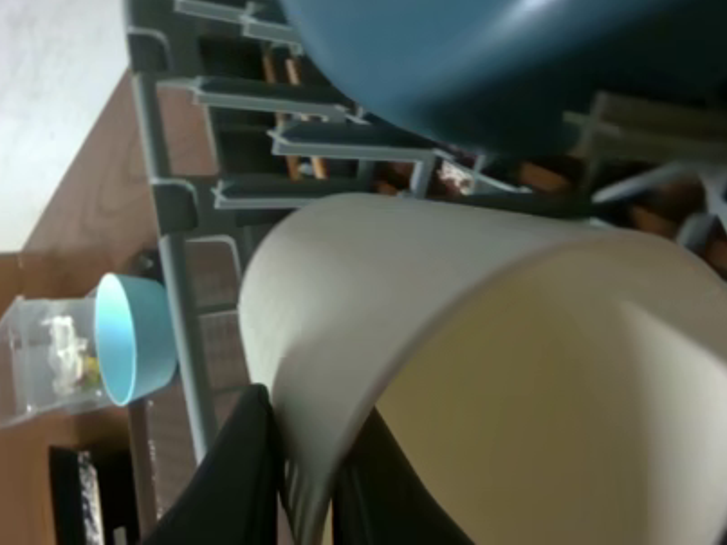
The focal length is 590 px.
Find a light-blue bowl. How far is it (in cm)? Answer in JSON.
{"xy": [134, 322], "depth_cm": 49.7}
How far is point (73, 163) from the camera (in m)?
0.837
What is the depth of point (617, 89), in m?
0.128
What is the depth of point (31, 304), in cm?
66.6
